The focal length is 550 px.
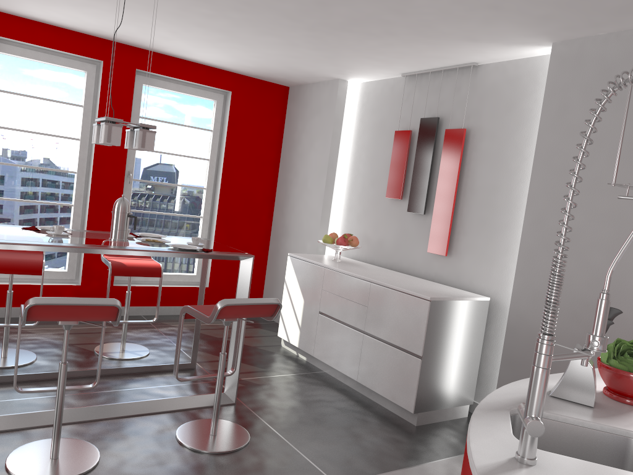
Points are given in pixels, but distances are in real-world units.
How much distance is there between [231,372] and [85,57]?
3.34 meters

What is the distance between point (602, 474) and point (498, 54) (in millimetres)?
3267

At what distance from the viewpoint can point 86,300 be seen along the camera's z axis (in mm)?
2421

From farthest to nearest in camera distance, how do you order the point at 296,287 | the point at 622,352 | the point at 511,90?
the point at 296,287
the point at 511,90
the point at 622,352

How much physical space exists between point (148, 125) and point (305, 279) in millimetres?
2028

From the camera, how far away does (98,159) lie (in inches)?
202

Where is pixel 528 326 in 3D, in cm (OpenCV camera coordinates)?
(135, 57, 350)

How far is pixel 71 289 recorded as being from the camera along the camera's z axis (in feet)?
16.9

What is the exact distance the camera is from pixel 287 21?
3.79 m

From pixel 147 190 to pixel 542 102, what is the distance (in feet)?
12.3

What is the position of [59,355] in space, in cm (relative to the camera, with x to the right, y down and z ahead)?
(-193, 88, 411)

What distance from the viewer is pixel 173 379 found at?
12.9 feet

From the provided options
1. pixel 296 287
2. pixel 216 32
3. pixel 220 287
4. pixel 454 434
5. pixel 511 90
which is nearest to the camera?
pixel 454 434

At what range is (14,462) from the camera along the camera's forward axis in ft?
8.47

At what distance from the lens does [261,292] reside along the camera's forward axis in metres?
6.32

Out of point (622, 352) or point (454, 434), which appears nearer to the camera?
point (622, 352)

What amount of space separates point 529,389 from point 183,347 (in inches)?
151

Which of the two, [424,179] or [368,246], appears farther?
[368,246]

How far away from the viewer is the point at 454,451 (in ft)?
11.0

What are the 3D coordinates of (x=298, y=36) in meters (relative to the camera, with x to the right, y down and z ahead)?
(-0.14, -1.51, 4.11)

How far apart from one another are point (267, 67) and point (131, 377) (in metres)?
3.12

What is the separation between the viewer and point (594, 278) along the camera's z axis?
317 cm

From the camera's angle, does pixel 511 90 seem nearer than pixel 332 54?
Yes
